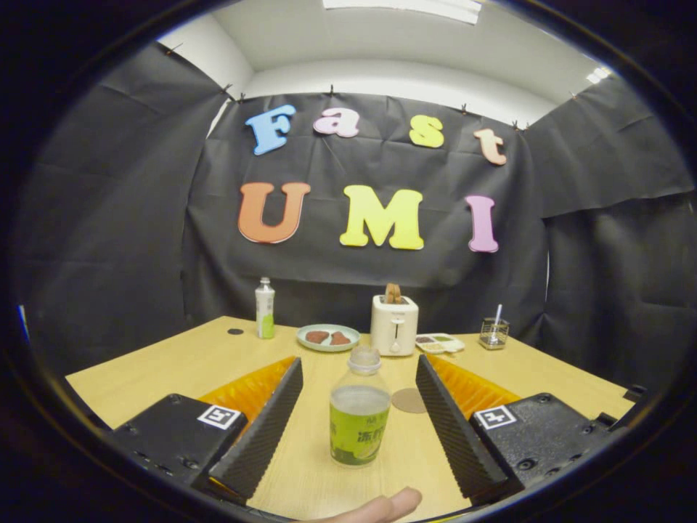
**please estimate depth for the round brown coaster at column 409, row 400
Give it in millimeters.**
355 millimeters

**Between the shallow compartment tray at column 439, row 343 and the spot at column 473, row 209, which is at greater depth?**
the spot at column 473, row 209

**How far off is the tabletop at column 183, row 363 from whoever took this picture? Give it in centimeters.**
37.7 centimeters

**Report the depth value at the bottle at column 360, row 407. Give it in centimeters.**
16.2 centimeters

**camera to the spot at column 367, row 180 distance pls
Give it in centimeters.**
96.7 centimeters

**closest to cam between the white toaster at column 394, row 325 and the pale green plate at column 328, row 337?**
the white toaster

